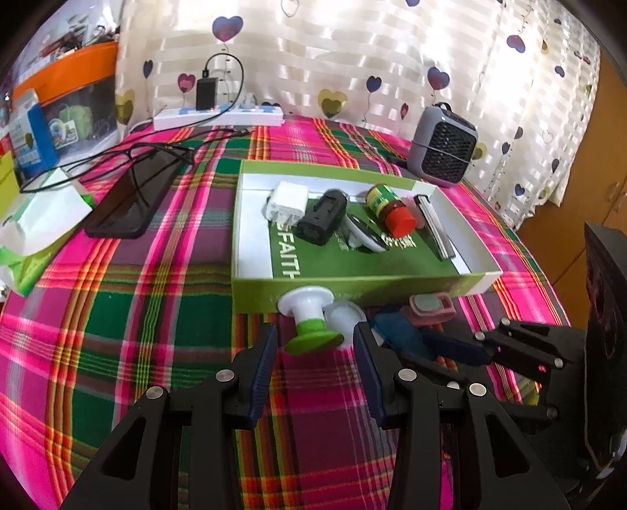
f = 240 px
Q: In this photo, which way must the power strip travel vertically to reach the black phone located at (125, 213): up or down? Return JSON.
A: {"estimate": "down"}
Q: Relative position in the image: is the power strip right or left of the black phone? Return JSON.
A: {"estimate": "right"}
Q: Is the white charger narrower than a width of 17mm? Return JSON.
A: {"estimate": false}
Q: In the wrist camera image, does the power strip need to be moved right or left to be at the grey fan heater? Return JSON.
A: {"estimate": "right"}
